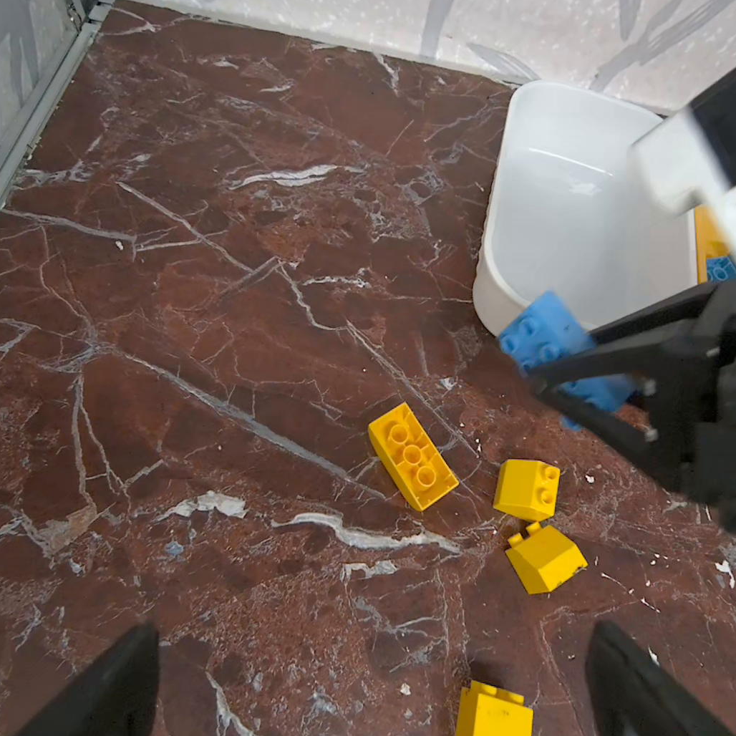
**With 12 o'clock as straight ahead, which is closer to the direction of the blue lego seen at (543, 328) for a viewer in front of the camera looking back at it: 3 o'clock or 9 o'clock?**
9 o'clock

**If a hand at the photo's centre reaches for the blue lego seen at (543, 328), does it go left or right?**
Right

